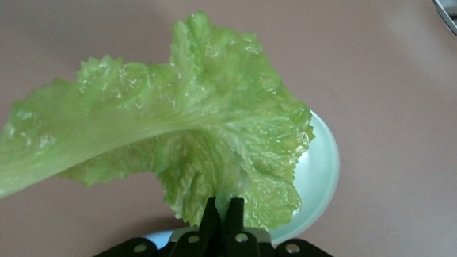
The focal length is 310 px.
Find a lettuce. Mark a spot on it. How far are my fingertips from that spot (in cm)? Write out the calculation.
Where the fingertips would meet: at (224, 226), depth ≈ 16.4 cm
Lettuce: at (211, 120), depth ≈ 14.4 cm
Ahead = object depth − fingertip depth = 14.4 − 16.4 = -2.0 cm
Right of the fingertips ≈ -0.5 cm
Down from the fingertips ≈ -5.7 cm
Total distance = √(ahead² + right² + down²) = √((-2.0)² + (-0.5)² + (-5.7)²) = 6.1 cm
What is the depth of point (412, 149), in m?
0.444
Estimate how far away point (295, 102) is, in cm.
16.4
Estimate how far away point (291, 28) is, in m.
0.369
